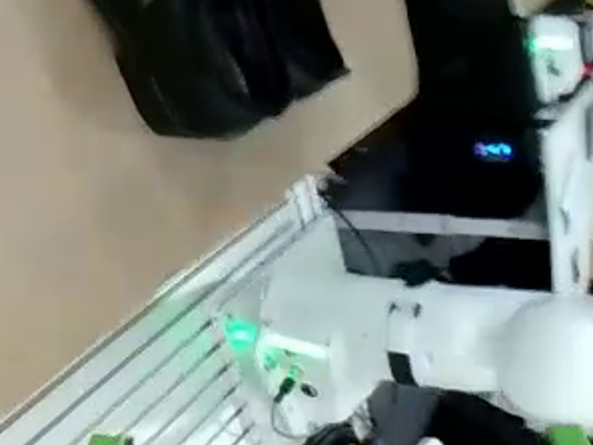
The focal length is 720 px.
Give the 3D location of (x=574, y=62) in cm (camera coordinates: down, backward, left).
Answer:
(-39.6, -165.5, -67.4)

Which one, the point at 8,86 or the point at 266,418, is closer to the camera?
the point at 8,86

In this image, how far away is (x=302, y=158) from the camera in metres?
0.649

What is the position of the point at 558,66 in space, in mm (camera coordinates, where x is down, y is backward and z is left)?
(-386, -1667, -636)

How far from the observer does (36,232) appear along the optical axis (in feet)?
1.386

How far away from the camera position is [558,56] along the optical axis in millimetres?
1649

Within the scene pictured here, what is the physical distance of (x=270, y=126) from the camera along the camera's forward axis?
2.000 feet

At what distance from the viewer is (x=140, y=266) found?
1.619ft

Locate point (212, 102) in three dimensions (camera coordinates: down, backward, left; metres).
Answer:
(-0.075, -0.450, 0.053)

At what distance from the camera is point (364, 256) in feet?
7.973

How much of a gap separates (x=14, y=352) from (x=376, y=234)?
211.0 centimetres

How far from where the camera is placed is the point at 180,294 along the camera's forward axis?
0.718m

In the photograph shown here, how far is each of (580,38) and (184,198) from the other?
4.662ft

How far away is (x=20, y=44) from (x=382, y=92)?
445 millimetres

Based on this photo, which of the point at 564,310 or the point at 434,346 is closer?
the point at 564,310

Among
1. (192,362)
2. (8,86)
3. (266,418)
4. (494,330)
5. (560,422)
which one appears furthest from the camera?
(266,418)

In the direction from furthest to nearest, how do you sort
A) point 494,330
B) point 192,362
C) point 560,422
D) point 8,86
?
point 192,362 → point 494,330 → point 560,422 → point 8,86

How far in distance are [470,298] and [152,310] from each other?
31.7 cm

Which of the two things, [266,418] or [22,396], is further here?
[266,418]

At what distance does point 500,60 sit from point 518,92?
0.293 feet

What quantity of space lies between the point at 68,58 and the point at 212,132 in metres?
0.106

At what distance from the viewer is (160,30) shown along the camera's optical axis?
0.423 metres

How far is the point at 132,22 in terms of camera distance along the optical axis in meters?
0.426
